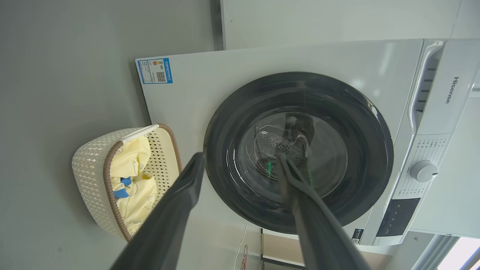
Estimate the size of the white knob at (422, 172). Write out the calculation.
True size ≈ 5.3 cm
Opposite edges: (417, 180), (430, 162)
Size in the image = √((430 - 417)² + (180 - 162)²) = 22 px
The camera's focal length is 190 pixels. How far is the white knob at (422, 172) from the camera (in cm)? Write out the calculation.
Distance = focal length · true size / size in the image = 190 · 5.3 / 22 = 45.8 cm
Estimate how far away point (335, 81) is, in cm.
39.1
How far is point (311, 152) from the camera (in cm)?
53.0
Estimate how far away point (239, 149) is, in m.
0.567
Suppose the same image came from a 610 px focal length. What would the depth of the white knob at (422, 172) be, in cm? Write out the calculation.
Distance = focal length · true size / size in the image = 610 · 5.3 / 22 = 147.0 cm
